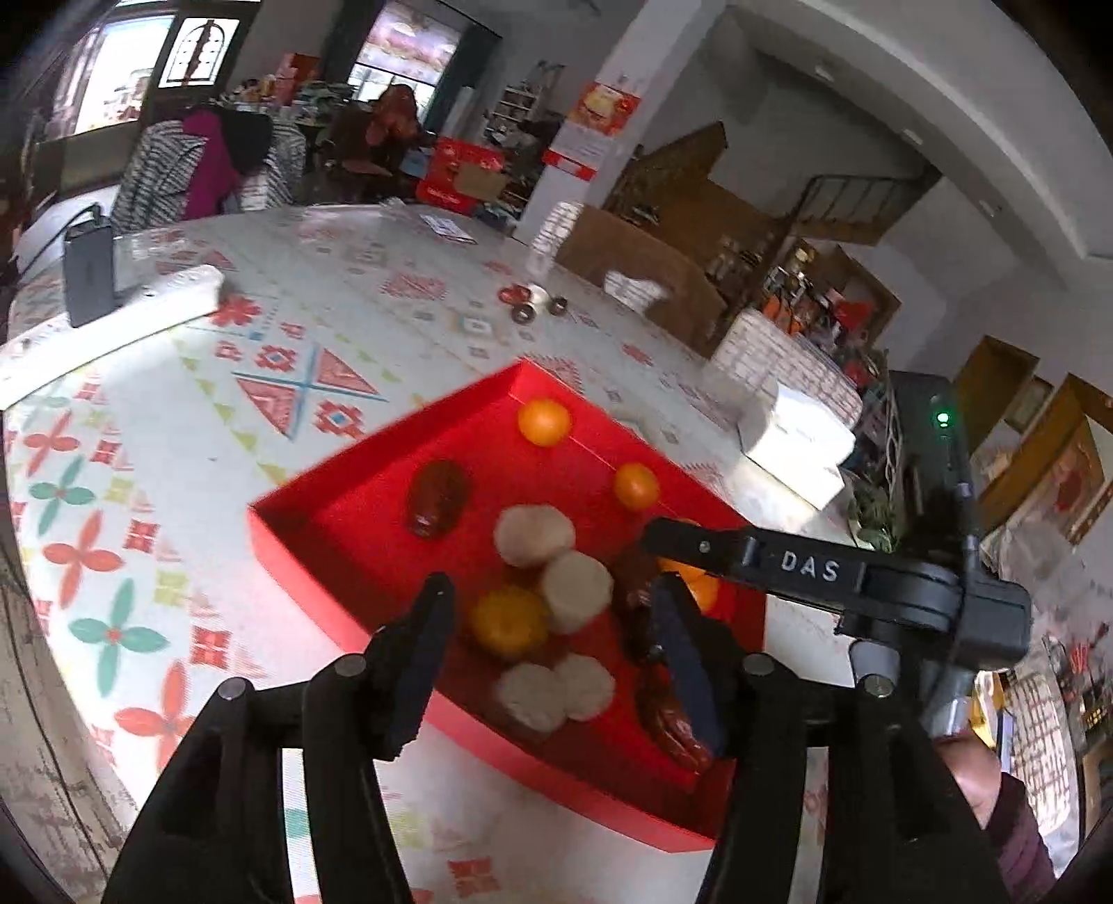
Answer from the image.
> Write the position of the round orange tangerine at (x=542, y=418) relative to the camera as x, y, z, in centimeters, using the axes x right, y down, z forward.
[-0.9, -3.4, 28.8]
